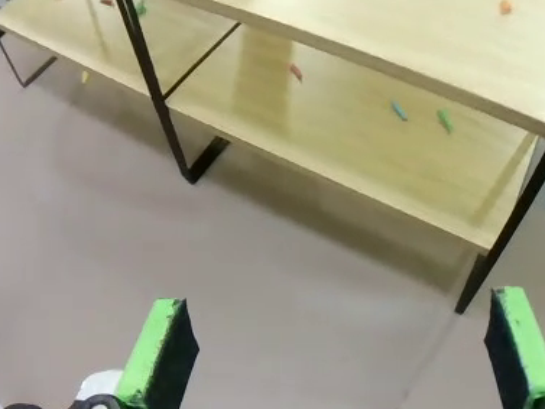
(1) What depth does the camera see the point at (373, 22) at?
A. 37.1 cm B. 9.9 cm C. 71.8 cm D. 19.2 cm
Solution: A. 37.1 cm
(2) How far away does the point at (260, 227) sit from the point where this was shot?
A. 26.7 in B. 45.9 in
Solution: A. 26.7 in
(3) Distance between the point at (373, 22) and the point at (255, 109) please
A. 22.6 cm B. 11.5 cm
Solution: A. 22.6 cm
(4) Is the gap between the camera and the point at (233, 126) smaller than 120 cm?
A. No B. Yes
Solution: B. Yes
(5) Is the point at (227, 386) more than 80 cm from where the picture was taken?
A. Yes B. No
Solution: B. No
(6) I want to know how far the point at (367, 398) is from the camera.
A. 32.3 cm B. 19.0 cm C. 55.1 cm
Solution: C. 55.1 cm
